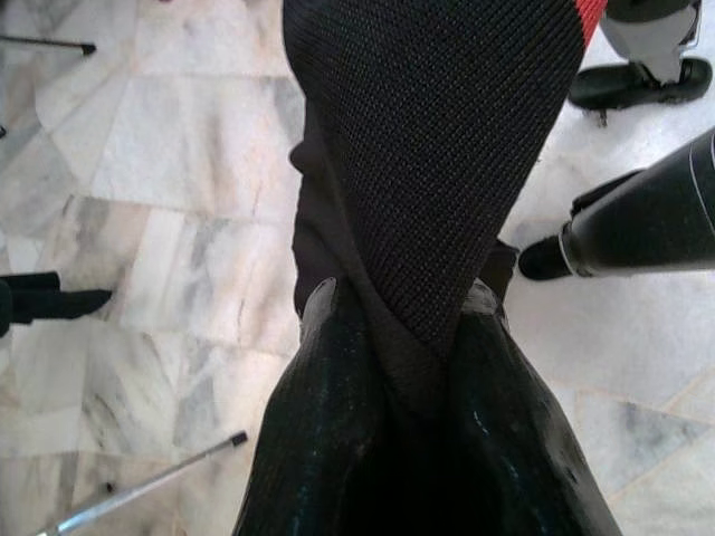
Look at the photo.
[request] Along the viewing direction, how far away is the surface at x=250, y=48 in centimeters? Number only.
[reply] 96.4
[request] I need the actual distance from the surface at x=178, y=46 to the surface at x=155, y=255, not the on-screen one. (Unit: centimeters) Number only.
[reply] 48.7
[request] How far is the surface at x=622, y=498 away from the surface at x=170, y=74 in centimeters? Number only.
[reply] 122.8
[request] What is the distance between the camera and the surface at x=170, y=74 in centimeters? Number only.
[reply] 103.8
[request] What depth would a depth sensor at the camera report for the surface at x=178, y=46 in centimeters? Number only.
[reply] 103.1
[request] Tell me if the surface at x=155, y=255 is nearer to the camera than 60 centimeters.
[reply] no
